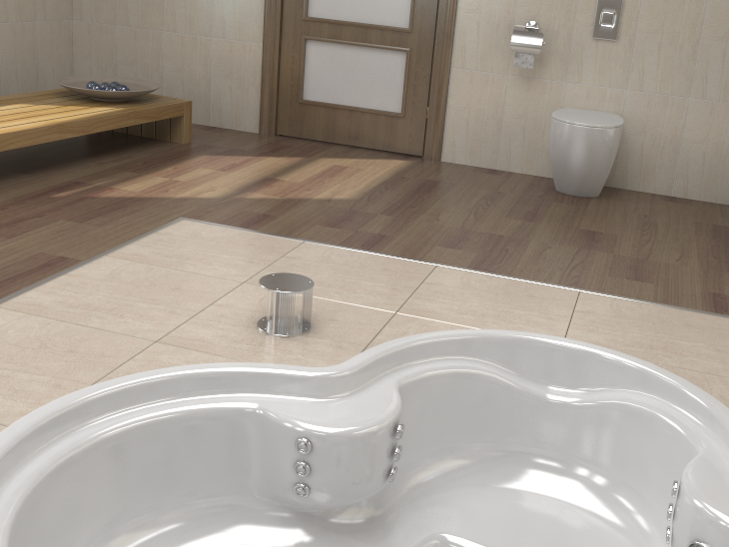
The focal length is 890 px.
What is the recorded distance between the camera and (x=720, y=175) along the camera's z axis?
4292 millimetres

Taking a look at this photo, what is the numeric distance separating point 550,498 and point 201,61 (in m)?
3.46

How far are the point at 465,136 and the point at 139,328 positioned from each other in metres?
2.66

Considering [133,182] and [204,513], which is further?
[133,182]

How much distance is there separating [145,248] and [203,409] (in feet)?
3.42

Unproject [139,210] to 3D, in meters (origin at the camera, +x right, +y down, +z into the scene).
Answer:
(-0.86, -0.24, 3.44)

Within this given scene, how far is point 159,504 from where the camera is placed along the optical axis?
7.10 feet

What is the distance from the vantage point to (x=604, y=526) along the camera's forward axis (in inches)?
93.0

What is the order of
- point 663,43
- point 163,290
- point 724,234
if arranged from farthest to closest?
point 663,43 > point 724,234 > point 163,290

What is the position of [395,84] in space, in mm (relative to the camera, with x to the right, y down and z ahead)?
(169, -1019, 4733)

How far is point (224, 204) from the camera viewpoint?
142 inches

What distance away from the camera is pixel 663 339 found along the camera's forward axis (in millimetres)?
2600

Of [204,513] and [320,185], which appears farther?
[320,185]

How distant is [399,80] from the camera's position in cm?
472

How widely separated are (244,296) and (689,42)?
106 inches

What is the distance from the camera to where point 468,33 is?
4.49 m

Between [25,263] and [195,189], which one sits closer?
[25,263]

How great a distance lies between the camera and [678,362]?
8.04 ft

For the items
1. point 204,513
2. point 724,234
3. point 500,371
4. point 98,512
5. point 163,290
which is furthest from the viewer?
point 724,234

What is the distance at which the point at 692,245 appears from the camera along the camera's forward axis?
3590 millimetres

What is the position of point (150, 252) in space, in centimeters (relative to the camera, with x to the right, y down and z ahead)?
(-71, -7, 300)

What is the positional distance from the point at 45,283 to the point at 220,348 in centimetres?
67

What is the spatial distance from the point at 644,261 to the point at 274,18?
2.53 meters
